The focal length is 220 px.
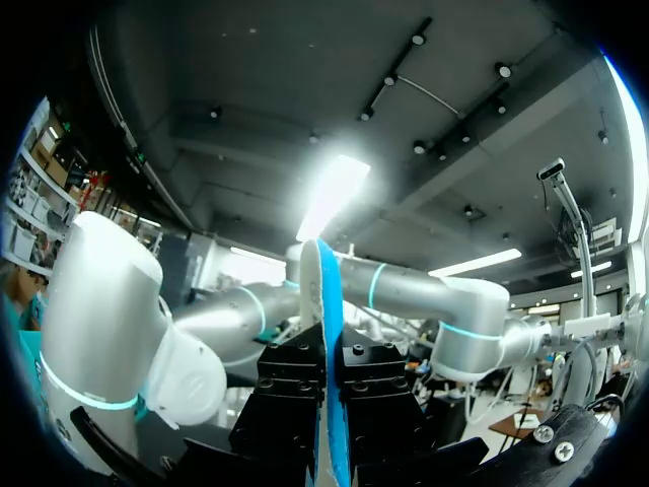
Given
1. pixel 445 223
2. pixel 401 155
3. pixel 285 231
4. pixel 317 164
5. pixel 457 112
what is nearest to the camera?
pixel 457 112

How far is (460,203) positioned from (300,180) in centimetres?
196.3

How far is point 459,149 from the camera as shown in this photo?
1371 millimetres

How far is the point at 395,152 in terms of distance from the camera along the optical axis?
185.4cm

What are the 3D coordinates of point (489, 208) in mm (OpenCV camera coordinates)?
(2003, -512, 2132)

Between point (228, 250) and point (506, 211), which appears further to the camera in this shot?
point (228, 250)

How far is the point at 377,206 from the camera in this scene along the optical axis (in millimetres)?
2647

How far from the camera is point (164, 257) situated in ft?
5.70

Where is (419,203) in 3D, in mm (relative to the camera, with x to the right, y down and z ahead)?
(940, -484, 2104)

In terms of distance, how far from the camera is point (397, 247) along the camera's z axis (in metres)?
3.58

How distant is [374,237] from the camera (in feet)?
11.36

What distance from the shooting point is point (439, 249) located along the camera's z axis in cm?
326.5

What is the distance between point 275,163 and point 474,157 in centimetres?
189.1

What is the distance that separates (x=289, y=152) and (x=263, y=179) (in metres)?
0.65

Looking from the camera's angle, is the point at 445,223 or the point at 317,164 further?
the point at 445,223

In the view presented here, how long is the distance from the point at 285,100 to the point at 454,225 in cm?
250.3

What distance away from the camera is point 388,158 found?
1.95 m
